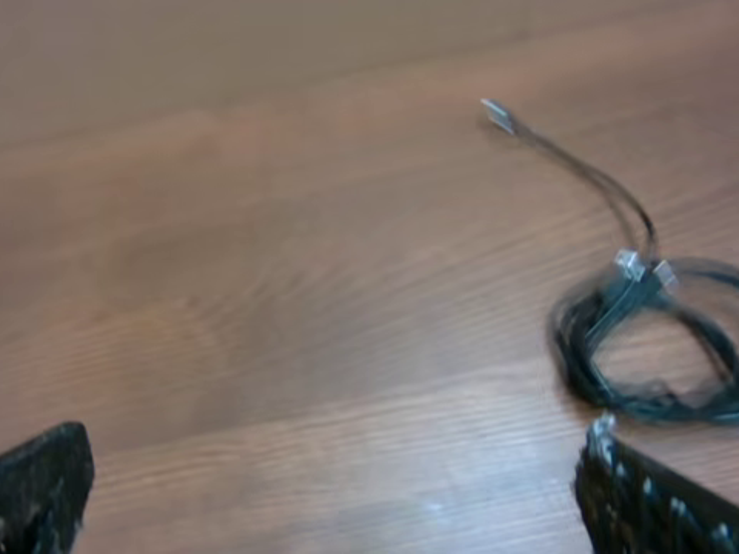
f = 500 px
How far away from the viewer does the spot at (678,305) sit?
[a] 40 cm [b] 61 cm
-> [a]
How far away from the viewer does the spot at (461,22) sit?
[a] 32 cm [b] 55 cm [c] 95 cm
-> [b]
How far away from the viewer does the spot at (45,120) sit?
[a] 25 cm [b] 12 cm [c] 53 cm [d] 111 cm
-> [c]
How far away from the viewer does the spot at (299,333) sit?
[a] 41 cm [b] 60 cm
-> [a]
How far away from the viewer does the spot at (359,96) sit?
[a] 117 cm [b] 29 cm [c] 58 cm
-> [c]
